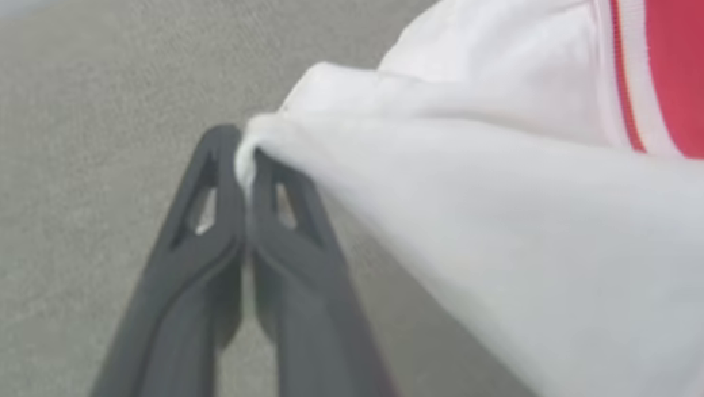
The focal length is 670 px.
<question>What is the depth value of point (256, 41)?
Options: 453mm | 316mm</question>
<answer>316mm</answer>
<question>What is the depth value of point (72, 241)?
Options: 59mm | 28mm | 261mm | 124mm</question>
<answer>261mm</answer>
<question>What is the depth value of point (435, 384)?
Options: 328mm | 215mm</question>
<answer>215mm</answer>
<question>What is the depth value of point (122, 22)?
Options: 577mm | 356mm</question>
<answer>356mm</answer>
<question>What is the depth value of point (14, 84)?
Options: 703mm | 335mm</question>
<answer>335mm</answer>
